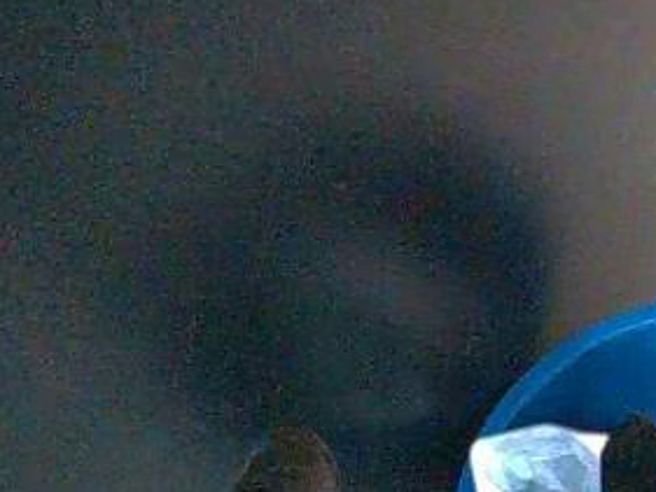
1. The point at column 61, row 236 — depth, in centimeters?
25.1
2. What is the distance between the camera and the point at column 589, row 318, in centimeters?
53.7
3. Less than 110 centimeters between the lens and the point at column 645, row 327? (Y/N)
Y.
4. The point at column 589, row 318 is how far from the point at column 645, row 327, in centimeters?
3.5
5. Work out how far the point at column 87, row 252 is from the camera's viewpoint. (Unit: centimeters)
25.9
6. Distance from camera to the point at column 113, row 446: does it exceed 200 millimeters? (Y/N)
Y.
